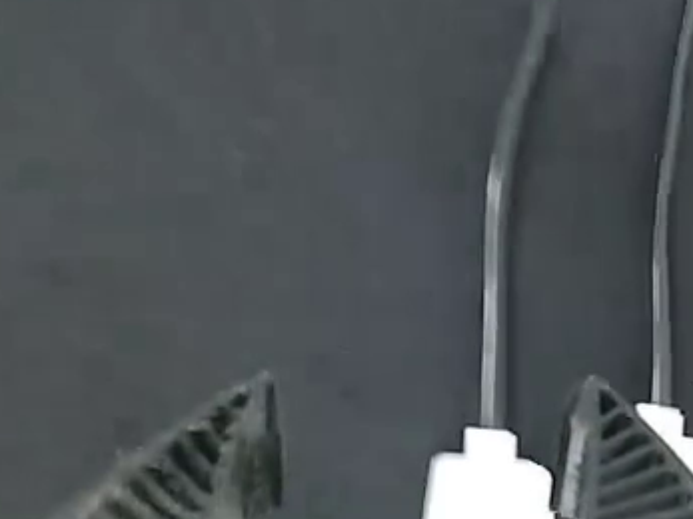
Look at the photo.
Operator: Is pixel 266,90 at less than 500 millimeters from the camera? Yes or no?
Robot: Yes
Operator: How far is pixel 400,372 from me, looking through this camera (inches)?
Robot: 9.8 inches
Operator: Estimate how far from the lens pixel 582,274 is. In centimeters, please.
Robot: 25.6 centimeters
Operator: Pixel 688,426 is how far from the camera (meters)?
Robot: 0.254 meters
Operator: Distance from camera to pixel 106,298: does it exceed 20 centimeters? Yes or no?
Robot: Yes
